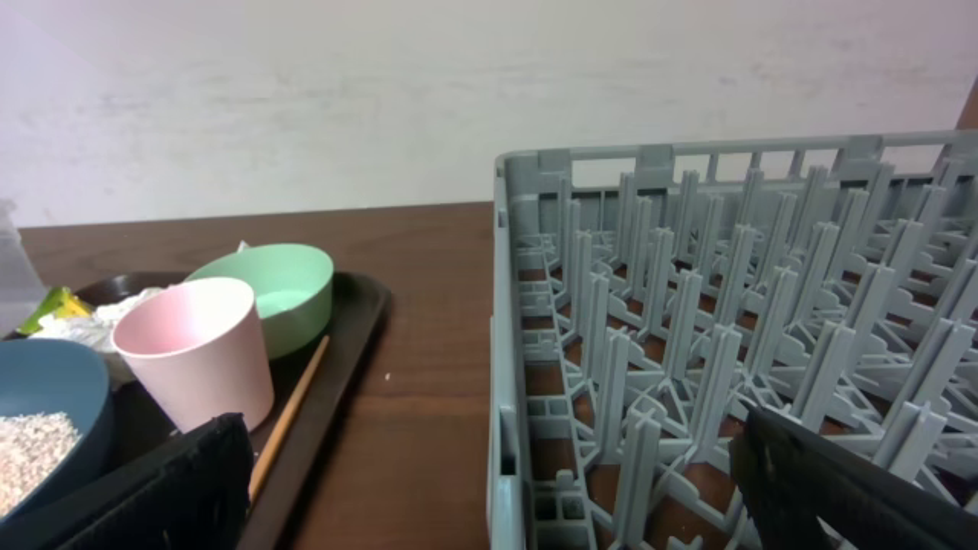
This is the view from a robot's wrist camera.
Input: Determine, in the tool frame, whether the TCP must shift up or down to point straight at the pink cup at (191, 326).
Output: down
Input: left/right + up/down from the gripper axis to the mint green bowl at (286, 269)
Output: 17.6 cm to the left, 10.7 cm down
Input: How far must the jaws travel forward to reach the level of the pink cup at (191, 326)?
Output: 19.8 cm
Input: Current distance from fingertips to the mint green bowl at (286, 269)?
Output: 38.4 cm
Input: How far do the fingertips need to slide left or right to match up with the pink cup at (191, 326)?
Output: 18.8 cm to the left
